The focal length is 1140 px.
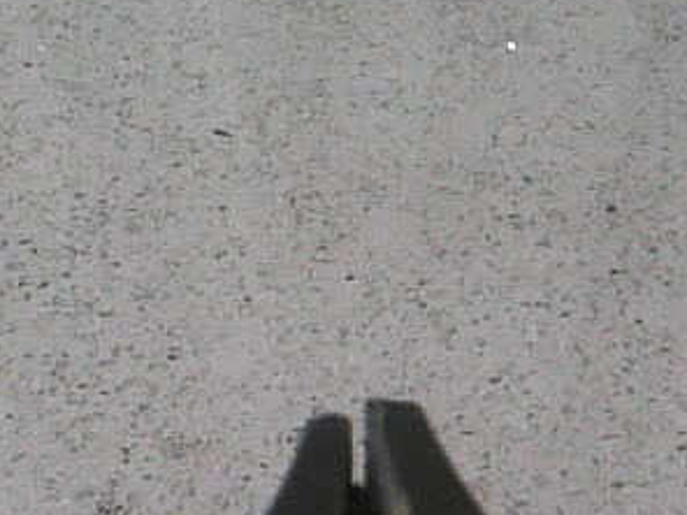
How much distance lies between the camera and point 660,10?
41.2 cm

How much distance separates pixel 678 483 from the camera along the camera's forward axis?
11.44 inches

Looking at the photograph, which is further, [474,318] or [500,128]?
[500,128]

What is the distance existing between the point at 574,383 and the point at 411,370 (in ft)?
0.14

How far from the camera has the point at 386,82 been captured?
1.277ft

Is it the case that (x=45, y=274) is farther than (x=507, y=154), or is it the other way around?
(x=507, y=154)

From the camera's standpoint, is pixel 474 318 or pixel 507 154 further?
pixel 507 154

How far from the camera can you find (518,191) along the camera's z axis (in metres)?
0.36

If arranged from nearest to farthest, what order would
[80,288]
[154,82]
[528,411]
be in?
1. [528,411]
2. [80,288]
3. [154,82]

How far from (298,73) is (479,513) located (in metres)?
0.31

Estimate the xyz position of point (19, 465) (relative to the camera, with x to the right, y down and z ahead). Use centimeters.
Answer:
(-8.3, 5.3, 29.7)

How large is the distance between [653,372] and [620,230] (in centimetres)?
5.1

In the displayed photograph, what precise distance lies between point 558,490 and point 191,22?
0.22 metres

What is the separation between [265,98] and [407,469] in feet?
0.97

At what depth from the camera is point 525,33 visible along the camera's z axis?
0.41 metres

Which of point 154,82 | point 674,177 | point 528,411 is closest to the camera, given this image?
point 528,411

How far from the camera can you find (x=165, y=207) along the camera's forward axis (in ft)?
1.16

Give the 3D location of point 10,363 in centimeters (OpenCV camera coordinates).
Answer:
(-9.1, 2.9, 31.7)

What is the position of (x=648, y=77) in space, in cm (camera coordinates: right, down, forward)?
(10.5, -6.2, 38.9)

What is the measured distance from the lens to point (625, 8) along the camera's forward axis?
0.41 meters

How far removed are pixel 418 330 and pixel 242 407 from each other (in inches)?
2.11

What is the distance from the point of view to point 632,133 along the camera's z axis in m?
0.37

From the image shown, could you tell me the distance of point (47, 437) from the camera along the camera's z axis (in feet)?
0.99
